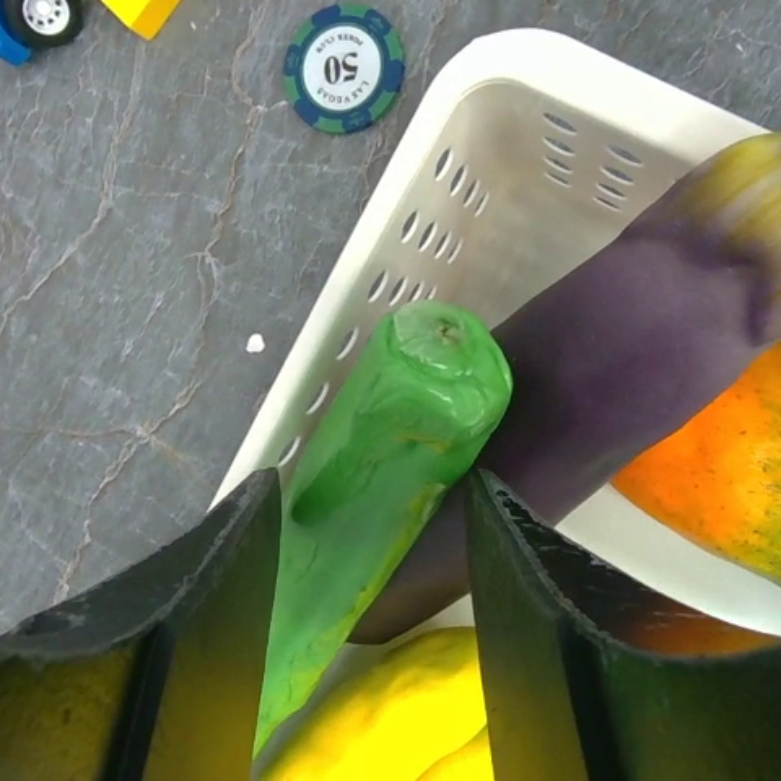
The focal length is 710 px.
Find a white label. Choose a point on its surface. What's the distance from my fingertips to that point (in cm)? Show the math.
Where the fingertips would meet: at (372, 480), depth ≈ 14.9 cm
White label: at (344, 64), depth ≈ 22.1 cm
Forward = object depth - fingertip depth = 22.1 - 14.9 = 7.2 cm
Right of the fingertips ≈ -1.0 cm
Down from the fingertips ≈ -12.2 cm
Straight-line distance = sqrt(forward^2 + right^2 + down^2) = sqrt(7.2^2 + (-1.0)^2 + (-12.2)^2) = 14.2 cm
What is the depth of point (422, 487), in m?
0.136
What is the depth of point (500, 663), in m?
0.098
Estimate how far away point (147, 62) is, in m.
0.242
